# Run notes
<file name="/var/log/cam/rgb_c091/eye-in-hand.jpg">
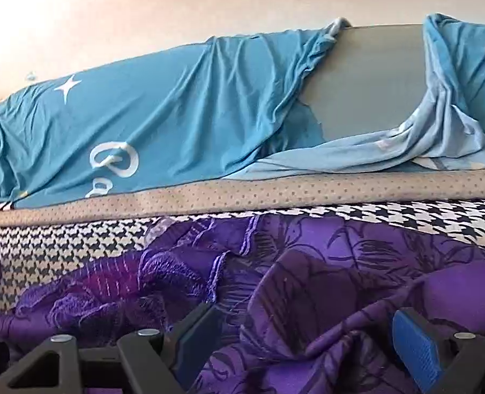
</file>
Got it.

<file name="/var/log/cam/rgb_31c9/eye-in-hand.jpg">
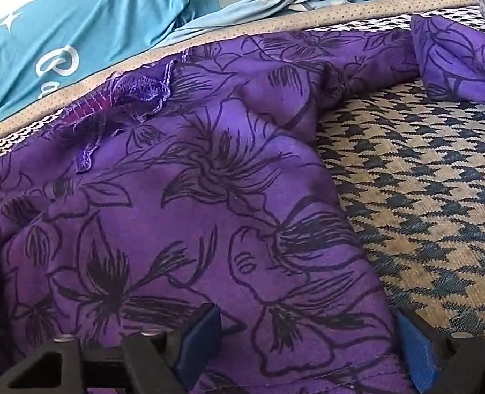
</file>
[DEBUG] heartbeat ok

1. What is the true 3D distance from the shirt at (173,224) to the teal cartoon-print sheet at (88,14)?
478 mm
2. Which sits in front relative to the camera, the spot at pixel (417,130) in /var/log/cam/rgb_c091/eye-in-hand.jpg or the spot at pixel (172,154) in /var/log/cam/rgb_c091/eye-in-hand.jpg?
the spot at pixel (417,130) in /var/log/cam/rgb_c091/eye-in-hand.jpg
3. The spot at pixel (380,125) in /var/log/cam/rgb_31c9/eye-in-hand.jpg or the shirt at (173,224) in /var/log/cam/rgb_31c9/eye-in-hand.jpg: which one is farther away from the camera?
the spot at pixel (380,125) in /var/log/cam/rgb_31c9/eye-in-hand.jpg
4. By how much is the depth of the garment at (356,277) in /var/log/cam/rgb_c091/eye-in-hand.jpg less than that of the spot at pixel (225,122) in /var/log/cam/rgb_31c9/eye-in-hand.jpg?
37 mm
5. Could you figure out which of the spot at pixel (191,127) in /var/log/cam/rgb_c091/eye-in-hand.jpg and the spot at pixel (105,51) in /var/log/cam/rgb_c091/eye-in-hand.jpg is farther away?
the spot at pixel (105,51) in /var/log/cam/rgb_c091/eye-in-hand.jpg
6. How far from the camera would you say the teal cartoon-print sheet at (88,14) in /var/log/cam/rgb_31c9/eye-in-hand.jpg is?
524 mm
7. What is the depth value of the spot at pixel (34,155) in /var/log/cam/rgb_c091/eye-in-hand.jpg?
525 mm
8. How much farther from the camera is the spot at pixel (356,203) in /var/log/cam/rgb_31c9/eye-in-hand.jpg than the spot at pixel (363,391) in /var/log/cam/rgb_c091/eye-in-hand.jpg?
55 mm
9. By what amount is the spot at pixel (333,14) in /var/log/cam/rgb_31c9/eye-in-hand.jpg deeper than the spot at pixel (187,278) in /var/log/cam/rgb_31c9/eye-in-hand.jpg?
322 mm
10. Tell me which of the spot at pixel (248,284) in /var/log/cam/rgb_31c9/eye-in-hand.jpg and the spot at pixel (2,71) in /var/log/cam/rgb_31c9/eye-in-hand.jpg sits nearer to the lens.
the spot at pixel (248,284) in /var/log/cam/rgb_31c9/eye-in-hand.jpg
